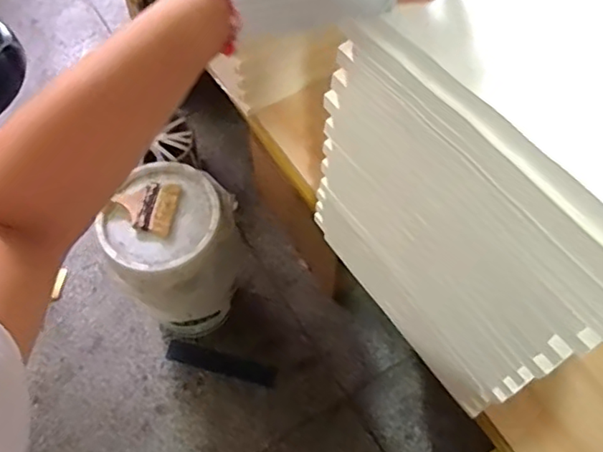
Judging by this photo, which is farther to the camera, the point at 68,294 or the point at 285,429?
the point at 68,294

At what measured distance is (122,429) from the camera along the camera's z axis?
1.389m

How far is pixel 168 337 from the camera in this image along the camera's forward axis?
1.475 m

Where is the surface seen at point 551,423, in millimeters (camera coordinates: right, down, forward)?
(260, 206, 607)

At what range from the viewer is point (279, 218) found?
162.5cm

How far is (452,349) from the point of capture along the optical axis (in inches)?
21.96

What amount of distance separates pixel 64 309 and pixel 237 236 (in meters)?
0.640

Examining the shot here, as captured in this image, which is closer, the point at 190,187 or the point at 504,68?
the point at 504,68

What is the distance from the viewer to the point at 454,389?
0.600 metres

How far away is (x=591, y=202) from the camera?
13.43 inches

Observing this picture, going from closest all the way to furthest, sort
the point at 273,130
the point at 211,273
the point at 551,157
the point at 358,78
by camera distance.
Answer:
the point at 551,157
the point at 358,78
the point at 273,130
the point at 211,273

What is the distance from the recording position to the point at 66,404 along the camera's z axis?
1.390 metres

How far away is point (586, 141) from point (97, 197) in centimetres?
30.5

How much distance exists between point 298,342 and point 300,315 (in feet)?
0.292

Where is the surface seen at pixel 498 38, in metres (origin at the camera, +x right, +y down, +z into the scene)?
(0.131, -0.125, 0.381)

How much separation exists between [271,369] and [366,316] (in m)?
0.283

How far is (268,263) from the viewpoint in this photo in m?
1.585

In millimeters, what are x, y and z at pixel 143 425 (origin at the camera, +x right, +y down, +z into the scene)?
(-387, 488, 1396)

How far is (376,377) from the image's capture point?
144.3 centimetres

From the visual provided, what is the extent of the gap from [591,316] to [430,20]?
21.4 cm

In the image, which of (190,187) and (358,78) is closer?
(358,78)

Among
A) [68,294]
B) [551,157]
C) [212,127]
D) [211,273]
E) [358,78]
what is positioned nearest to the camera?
[551,157]

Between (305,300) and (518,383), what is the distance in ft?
3.501
